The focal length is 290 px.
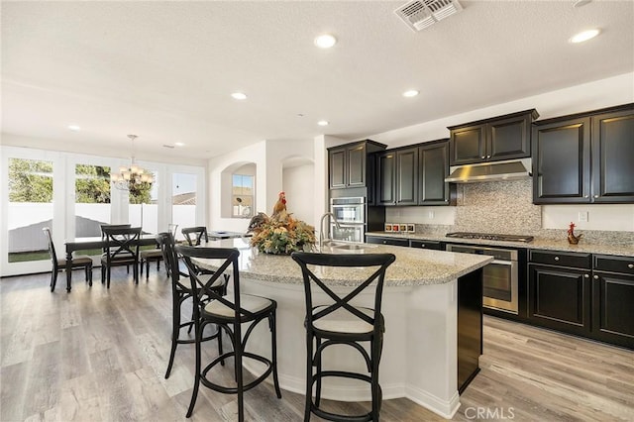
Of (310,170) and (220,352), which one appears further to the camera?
(310,170)

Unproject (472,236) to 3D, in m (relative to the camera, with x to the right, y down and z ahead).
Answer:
(2.03, 0.33, 3.73)

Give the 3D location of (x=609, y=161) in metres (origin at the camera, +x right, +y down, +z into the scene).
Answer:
(2.92, -0.49, 2.84)

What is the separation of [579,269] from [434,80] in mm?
2395

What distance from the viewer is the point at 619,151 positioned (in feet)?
9.16

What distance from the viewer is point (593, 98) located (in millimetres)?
3189

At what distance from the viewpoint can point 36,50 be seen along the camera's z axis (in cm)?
247

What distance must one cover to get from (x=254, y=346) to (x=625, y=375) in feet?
9.40

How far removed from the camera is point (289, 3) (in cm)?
195

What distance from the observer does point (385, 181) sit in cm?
480

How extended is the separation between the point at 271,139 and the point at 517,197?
166 inches

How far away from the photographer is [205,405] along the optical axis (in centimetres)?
185

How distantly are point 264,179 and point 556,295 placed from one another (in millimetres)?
4728

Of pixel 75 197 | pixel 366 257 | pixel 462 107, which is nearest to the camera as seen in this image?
pixel 366 257

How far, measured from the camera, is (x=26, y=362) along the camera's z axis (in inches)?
92.7

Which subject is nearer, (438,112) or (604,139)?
(604,139)

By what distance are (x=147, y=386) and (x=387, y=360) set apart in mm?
1706

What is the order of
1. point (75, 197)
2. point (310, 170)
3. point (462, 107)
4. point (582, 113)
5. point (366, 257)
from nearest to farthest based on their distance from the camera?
point (366, 257)
point (582, 113)
point (462, 107)
point (75, 197)
point (310, 170)

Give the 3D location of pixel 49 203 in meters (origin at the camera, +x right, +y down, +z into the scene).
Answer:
(-5.40, -0.15, 5.75)

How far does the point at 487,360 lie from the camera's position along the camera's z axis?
2402 millimetres

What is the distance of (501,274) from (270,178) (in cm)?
413

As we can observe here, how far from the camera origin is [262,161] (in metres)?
5.85

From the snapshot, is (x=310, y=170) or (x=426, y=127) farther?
(x=310, y=170)
